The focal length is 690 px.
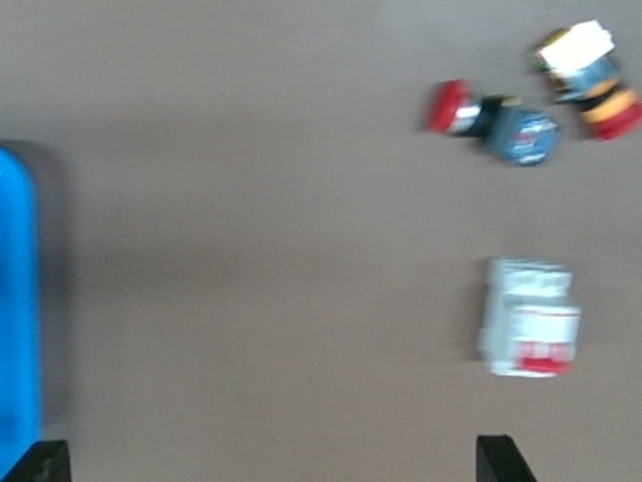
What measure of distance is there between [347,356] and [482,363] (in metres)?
0.10

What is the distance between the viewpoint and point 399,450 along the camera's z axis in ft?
1.78

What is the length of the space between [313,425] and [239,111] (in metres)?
0.24

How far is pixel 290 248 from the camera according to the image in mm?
499

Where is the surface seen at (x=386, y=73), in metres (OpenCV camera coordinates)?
(0.045, -0.115, 0.468)

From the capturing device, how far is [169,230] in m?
0.49

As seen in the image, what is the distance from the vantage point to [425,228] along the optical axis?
0.50m

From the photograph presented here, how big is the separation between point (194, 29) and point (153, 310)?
0.20 meters

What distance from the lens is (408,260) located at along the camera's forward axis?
503mm

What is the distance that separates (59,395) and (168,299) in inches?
4.57

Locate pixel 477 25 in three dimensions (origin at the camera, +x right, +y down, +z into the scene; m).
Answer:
(0.107, -0.147, 0.461)

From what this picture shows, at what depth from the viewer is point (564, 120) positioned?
0.48 meters

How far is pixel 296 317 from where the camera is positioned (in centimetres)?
51.3

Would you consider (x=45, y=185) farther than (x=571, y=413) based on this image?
No

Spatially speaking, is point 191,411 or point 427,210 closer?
point 427,210

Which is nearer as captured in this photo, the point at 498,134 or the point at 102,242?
the point at 498,134

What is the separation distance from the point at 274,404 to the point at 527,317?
202mm

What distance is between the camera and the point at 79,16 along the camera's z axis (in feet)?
1.50

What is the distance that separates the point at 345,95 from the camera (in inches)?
18.57

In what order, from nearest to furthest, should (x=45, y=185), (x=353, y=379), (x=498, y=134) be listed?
(x=498, y=134) < (x=45, y=185) < (x=353, y=379)

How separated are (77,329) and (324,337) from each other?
0.18 meters

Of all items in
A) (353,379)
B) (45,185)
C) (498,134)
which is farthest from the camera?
(353,379)

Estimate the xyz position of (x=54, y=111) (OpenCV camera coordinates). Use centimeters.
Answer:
(-18.5, -9.0, 47.2)
